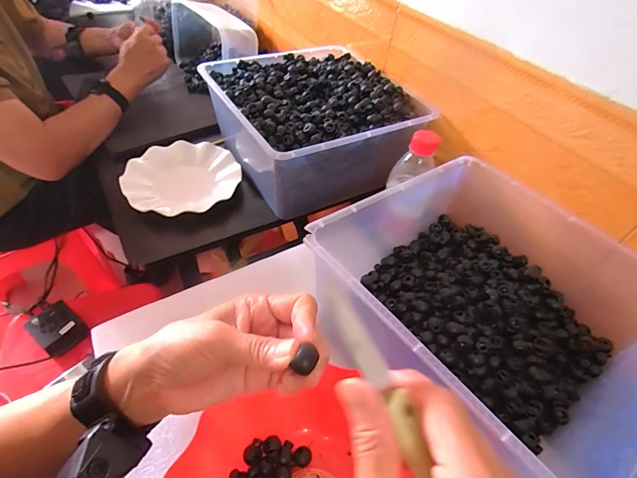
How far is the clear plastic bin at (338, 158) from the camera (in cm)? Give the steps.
Endpoints: (244, 172), (432, 108)
Actual size ≈ 34.5 cm
Apparent size = sqrt((432 - 244)^2 + (172 - 108)^2) = 199 px
Focal length ≈ 360 px
Distance = focal length * actual size / apparent size = 360 * 34.5 / 199 = 62.4 cm
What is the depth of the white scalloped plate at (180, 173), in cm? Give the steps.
Endpoints: (119, 186), (241, 169)
Actual size ≈ 20.6 cm
Apparent size = sqrt((241 - 119)^2 + (186 - 169)^2) = 123 px
Distance = focal length * actual size / apparent size = 360 * 20.6 / 123 = 60.3 cm
